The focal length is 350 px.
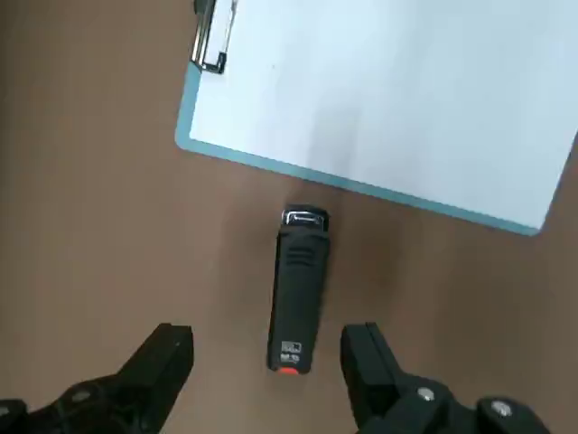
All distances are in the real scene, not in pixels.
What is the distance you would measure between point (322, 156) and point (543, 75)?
18.0 cm

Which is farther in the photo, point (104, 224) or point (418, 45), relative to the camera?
point (104, 224)

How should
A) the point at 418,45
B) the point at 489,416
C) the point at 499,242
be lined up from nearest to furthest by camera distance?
the point at 489,416, the point at 418,45, the point at 499,242

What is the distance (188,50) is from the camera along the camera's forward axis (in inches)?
10.85

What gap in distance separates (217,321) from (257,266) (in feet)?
0.206

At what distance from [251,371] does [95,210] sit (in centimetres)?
19.7

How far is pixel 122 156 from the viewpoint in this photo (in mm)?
290

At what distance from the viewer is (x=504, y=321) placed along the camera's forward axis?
299mm

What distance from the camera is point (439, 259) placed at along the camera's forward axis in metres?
0.293

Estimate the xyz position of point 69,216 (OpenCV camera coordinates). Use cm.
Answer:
(-19.1, -0.4, 29.9)

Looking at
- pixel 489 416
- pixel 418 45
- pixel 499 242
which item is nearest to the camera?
pixel 489 416

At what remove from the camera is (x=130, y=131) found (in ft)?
0.941

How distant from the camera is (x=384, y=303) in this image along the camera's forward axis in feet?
0.986

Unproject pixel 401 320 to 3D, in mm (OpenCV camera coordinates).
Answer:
(95, 86, 302)

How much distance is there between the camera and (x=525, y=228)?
0.936 feet

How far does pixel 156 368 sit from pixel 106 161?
0.786 ft

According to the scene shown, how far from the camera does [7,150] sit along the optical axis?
11.54 inches

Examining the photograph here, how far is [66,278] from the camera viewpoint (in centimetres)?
30.8

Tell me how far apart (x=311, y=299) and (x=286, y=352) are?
0.049m

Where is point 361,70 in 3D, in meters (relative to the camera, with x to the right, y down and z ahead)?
(0.054, -0.117, 0.271)

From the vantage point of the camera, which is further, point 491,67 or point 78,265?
point 78,265

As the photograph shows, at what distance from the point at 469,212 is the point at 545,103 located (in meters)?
0.100
